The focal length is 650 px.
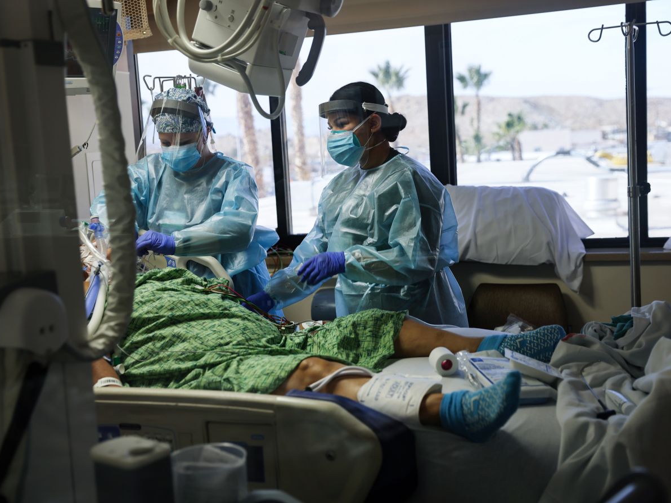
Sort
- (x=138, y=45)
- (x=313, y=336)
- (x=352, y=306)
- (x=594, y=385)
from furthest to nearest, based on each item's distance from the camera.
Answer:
(x=138, y=45) > (x=352, y=306) > (x=313, y=336) > (x=594, y=385)

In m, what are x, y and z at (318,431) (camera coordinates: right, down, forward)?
(-0.04, 0.39, 1.40)

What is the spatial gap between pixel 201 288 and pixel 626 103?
6.18ft

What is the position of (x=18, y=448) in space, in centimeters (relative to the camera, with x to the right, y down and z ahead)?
(-39, 24, 80)

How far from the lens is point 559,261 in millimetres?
2983

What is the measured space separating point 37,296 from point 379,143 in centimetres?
200

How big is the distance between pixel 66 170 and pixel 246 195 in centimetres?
186

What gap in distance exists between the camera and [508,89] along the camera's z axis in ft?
10.4

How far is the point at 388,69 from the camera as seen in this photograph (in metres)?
3.17

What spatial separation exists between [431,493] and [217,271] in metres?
1.42

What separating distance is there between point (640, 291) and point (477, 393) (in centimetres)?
175

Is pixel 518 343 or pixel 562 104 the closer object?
pixel 518 343

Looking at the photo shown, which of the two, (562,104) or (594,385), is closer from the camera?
(594,385)

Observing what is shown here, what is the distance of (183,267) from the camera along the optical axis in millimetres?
2652

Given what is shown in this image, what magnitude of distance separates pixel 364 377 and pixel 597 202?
2007mm

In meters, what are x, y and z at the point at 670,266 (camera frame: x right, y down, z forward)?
(1.48, 0.06, 2.88)

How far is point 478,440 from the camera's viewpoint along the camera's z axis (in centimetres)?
139

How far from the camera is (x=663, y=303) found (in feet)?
6.13

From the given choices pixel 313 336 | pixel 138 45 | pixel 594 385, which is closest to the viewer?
pixel 594 385

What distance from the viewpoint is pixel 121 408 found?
4.93ft

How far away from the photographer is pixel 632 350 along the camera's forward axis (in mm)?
1734

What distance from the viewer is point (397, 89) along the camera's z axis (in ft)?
10.1
